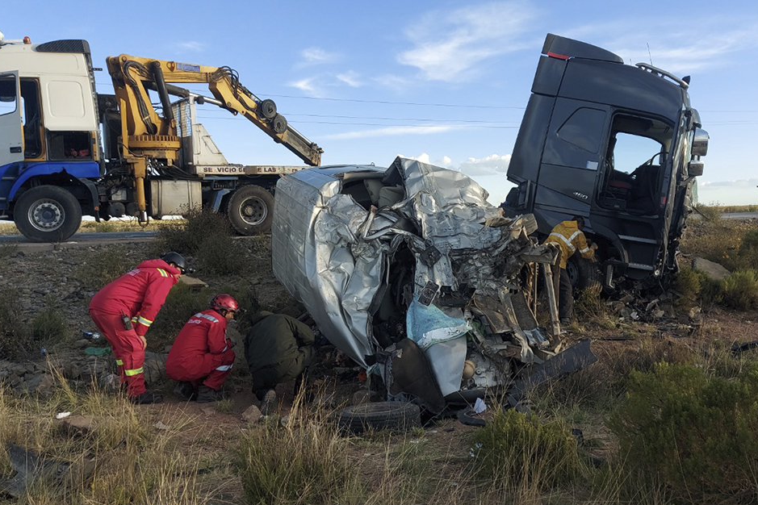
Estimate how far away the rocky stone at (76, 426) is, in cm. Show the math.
Opposite edges: (60, 426), (95, 423)
Physical span ≈ 23.9 cm
Span in the image = √((95 - 60)² + (426 - 423)²) = 35 px
Focal length ≈ 640 px
Distance = focal length · physical span / span in the image = 640 · 23.9 / 35 = 437.0 cm
